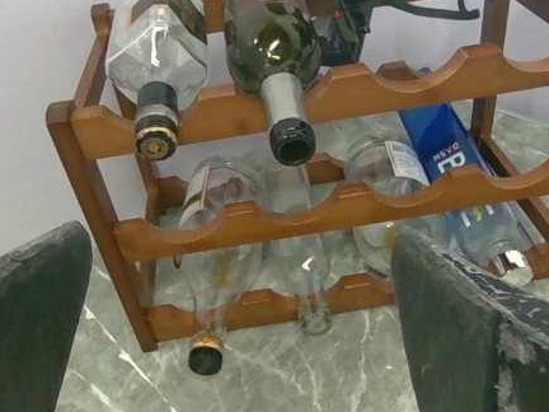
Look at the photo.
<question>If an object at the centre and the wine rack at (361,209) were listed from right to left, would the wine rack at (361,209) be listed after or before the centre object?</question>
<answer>before</answer>
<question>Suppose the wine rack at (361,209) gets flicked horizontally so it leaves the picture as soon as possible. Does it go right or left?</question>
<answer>right</answer>
